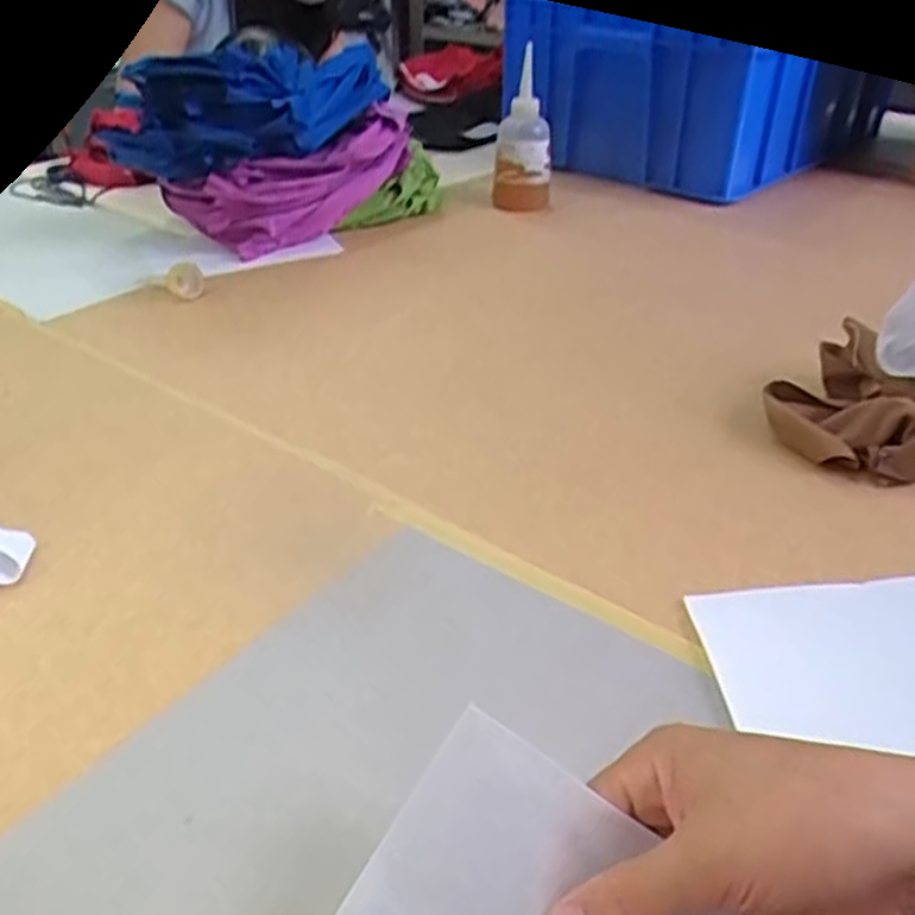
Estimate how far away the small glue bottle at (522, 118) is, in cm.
92.0
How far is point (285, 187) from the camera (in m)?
0.796
